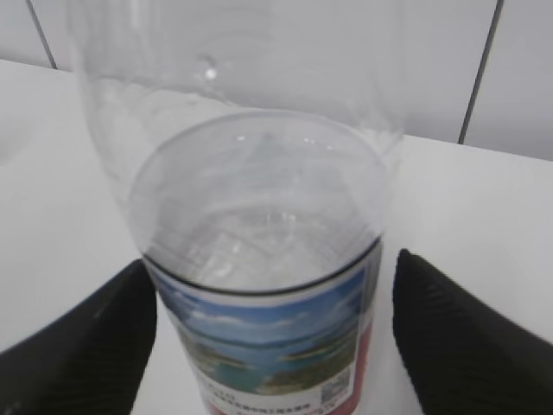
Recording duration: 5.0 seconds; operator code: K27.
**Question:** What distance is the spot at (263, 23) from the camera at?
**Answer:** 31.4 cm.

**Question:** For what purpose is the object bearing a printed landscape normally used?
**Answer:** It is normally used for holding a drink.

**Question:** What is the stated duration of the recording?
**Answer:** The stated duration of the recording is 5.0 seconds.

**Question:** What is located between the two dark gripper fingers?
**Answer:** A cup with a printed landscape

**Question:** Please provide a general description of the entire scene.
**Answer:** A cup with a transparent upper section and a colourful landscape print on its lower section stands in the centre of the view. Two dark, blurred gripper fingers appear on either side of it. The background consists of pale, plain surfaces.

